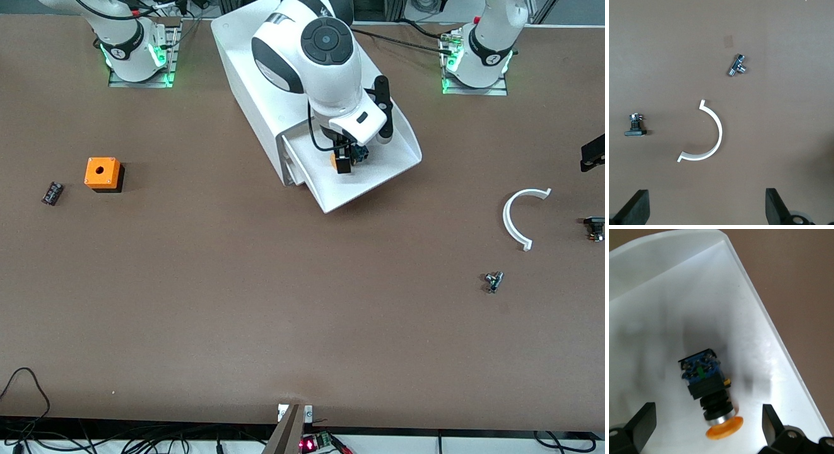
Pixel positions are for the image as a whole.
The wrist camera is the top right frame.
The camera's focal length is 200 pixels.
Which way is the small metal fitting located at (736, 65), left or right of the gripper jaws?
Right
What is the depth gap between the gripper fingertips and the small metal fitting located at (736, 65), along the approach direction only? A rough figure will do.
Roughly 14 inches
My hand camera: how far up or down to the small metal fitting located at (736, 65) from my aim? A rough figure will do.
Up 7 inches
